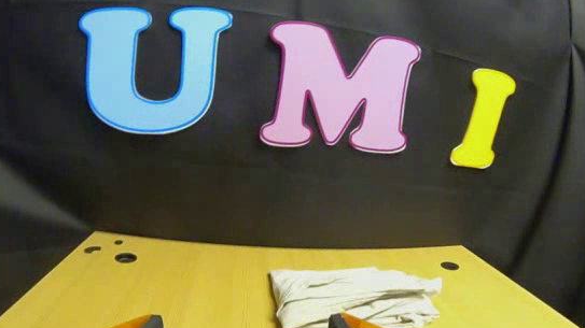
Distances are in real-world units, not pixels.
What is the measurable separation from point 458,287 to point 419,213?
23.1 cm

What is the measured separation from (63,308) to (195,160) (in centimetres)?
43.3

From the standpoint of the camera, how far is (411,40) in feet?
2.178

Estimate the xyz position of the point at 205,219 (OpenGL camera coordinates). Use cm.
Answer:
(-19.5, -14.4, -75.0)

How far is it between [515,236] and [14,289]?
4.657ft

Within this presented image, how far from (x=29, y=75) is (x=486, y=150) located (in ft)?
3.547

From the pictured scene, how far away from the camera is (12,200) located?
628 millimetres

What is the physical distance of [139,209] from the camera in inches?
28.35

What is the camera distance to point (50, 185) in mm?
656

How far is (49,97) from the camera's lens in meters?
0.584

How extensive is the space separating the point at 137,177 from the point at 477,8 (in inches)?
36.49

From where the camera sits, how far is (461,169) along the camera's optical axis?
77.8 cm

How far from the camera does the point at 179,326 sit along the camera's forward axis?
0.496 metres

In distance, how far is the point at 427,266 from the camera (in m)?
0.777

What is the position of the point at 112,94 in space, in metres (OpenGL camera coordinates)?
(-0.355, 0.161, -0.606)

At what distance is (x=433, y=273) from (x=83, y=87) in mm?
912

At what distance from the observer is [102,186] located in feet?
2.241

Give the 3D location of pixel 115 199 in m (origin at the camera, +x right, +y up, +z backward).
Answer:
(-0.397, -0.092, -0.700)
